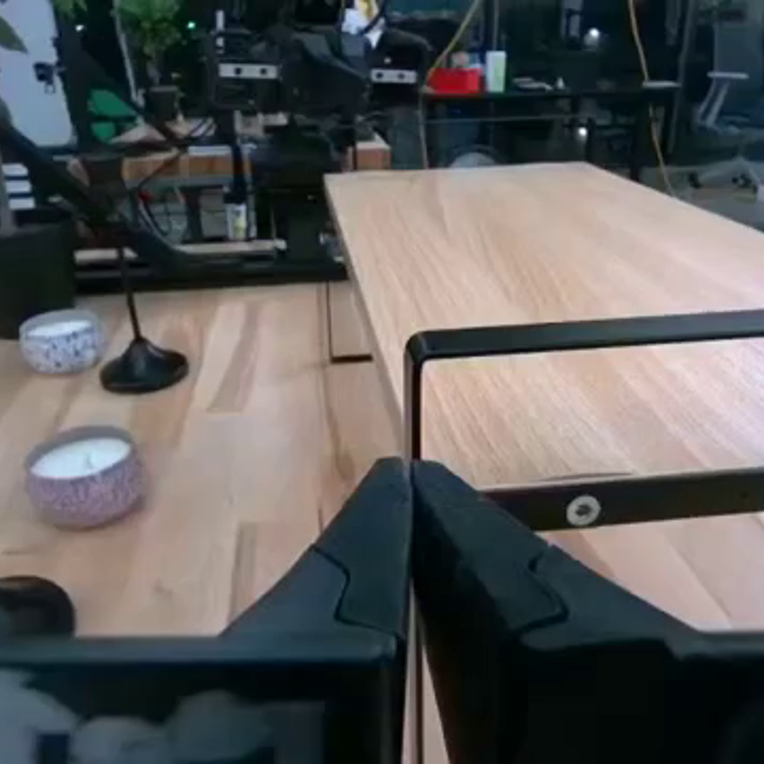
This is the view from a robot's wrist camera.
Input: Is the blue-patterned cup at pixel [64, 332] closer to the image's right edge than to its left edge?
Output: No
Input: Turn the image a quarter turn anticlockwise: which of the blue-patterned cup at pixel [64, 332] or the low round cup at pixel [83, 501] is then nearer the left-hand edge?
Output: The blue-patterned cup
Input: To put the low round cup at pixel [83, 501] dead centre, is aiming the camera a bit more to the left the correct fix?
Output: Yes
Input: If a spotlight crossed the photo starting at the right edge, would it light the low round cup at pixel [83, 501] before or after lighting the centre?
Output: After
